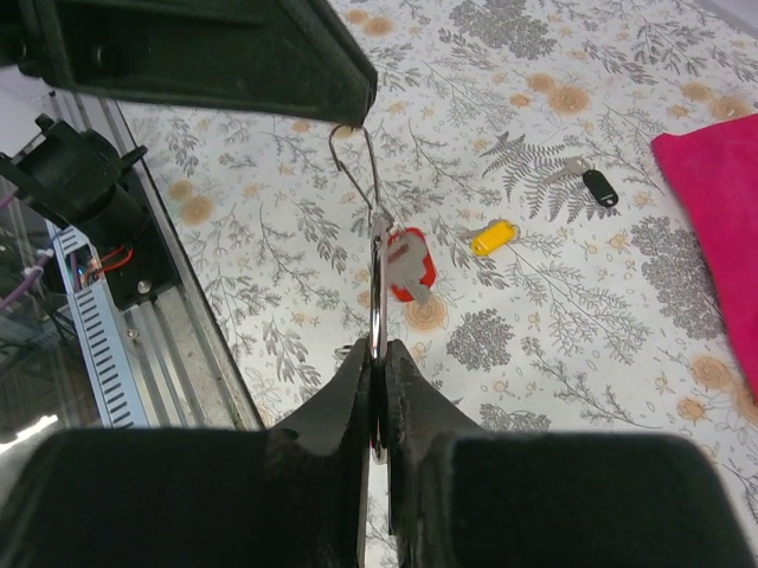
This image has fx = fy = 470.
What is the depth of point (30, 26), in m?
0.12
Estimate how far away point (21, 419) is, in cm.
50.6
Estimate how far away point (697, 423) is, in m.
0.38
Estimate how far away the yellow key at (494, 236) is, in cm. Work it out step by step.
Physical size ≈ 5.0 cm
Opposite edges: (472, 250), (513, 225)
Apparent size = √((513 − 472)² + (250 − 225)²) = 48 px
Distance = focal length × physical size / apparent size = 470 × 5.0 / 48 = 49.0 cm
